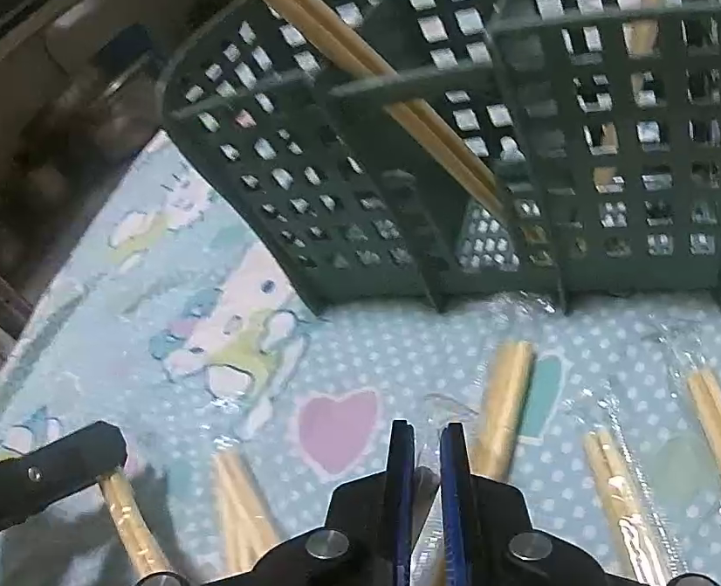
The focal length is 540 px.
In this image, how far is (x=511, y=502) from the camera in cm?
9.0

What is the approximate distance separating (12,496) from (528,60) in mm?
210

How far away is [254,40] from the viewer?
20.1cm

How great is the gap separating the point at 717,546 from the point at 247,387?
0.185 metres

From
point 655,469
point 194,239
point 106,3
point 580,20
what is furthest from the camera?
point 106,3

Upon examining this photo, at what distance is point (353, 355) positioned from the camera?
20.8cm

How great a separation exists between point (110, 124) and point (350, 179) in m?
0.901

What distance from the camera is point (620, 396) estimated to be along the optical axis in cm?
15.0

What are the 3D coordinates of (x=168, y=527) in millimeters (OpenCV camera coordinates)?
(-81, 94, 194)

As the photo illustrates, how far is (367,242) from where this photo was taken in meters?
0.196

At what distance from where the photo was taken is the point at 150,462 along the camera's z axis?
22.1 cm

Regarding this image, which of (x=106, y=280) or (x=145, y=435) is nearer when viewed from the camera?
(x=145, y=435)

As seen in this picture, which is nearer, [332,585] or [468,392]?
[332,585]

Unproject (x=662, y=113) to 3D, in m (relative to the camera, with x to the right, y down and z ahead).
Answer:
(0.073, -0.045, 0.112)

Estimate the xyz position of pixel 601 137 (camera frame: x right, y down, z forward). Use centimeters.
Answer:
(6.5, -4.3, 13.2)

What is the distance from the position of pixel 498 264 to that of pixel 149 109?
935mm

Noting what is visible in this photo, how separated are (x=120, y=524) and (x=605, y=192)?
202 mm

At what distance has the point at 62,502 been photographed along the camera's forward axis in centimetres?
23.2

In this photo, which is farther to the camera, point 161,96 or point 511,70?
point 161,96

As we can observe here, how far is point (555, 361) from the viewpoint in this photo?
0.168m

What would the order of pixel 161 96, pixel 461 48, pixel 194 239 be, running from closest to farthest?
pixel 161 96 < pixel 461 48 < pixel 194 239

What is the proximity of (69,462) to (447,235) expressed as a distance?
6.47 inches

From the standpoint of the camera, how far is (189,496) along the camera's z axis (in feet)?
0.653
